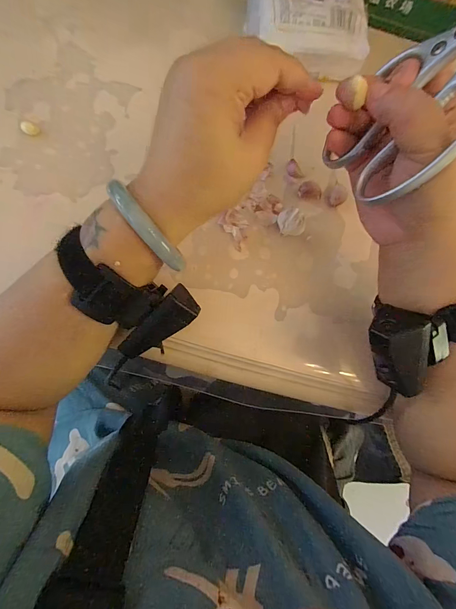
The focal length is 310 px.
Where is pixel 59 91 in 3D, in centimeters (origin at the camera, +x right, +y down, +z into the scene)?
(-17.3, -21.9, 31.5)

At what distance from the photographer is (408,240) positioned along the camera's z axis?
0.697 feet

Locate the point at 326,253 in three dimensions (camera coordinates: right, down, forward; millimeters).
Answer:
(101, -53, 316)

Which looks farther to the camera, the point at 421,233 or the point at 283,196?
the point at 283,196

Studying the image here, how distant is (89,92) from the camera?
1.043 feet

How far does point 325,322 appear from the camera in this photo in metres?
0.300

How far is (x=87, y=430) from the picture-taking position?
47.2 centimetres

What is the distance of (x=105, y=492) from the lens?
10.94 inches

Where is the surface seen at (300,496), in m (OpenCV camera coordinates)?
(0.073, 0.193, 0.308)

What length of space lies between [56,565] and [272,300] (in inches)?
9.87

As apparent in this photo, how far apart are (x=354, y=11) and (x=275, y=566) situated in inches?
20.73

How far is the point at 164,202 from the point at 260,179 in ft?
0.521

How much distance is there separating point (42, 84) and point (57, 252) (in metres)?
0.233

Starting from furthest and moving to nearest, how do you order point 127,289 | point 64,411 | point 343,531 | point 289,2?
point 64,411 > point 289,2 > point 343,531 > point 127,289

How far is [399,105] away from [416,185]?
0.150 feet

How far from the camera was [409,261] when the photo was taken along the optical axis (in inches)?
8.49

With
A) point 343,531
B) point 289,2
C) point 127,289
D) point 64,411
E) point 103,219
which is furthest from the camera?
point 64,411

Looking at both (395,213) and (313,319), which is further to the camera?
(313,319)

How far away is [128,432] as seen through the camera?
0.393 metres

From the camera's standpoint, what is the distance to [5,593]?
16.6 cm

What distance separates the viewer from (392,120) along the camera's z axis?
0.179 metres

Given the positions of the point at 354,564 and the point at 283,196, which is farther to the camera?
the point at 283,196

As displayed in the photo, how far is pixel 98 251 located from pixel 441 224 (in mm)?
220
